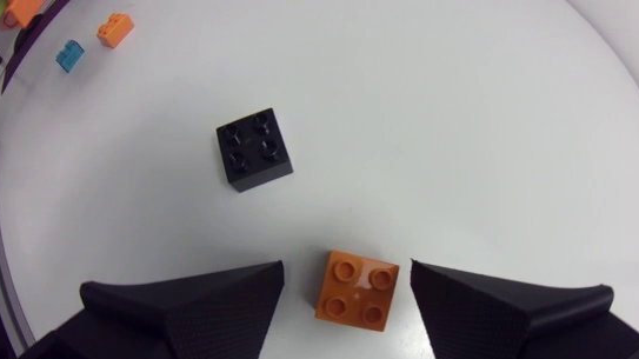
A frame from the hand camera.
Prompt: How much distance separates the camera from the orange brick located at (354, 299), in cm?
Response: 10.9 centimetres

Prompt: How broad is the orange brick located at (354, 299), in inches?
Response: 1.2 inches

